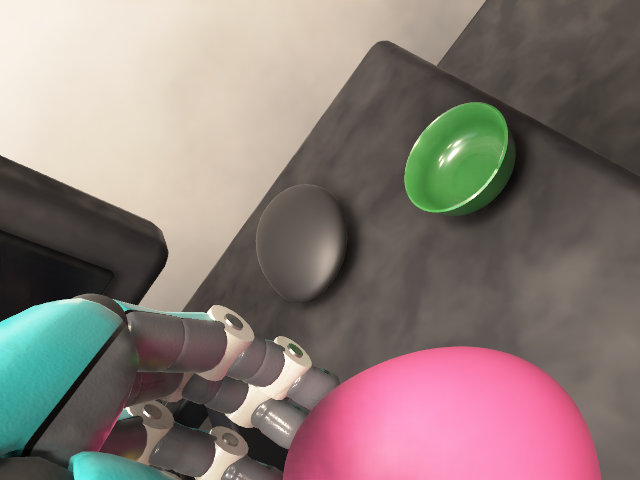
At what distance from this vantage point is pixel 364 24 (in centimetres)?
102.2

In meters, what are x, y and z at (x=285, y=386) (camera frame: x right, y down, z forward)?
(-0.007, 0.030, 0.120)

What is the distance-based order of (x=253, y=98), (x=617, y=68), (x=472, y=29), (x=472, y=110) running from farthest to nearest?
(x=253, y=98) > (x=472, y=29) > (x=617, y=68) > (x=472, y=110)

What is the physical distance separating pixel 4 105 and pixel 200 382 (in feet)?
2.96

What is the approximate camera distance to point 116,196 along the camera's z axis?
1.01m

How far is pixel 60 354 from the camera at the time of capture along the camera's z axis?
0.07m

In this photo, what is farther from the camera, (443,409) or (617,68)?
(617,68)

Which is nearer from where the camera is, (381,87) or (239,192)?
(381,87)

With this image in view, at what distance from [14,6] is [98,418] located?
0.91m

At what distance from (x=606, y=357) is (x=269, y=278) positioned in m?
0.26

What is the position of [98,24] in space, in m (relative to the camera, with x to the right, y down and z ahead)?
(-0.326, -0.317, 0.863)

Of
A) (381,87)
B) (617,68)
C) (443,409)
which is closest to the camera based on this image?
(443,409)

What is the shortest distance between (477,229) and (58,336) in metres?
0.33

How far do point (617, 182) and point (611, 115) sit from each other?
378 millimetres

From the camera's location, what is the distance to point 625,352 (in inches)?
11.00

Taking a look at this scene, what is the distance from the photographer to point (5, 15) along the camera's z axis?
2.669 ft

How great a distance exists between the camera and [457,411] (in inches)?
3.74

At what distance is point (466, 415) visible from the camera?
0.10m

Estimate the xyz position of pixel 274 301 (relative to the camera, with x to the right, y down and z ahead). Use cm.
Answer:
(-3.9, 5.2, 50.1)

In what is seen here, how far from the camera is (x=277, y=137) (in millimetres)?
1071

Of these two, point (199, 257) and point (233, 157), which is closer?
point (233, 157)

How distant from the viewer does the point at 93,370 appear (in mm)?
70

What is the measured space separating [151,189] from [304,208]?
2.091 ft
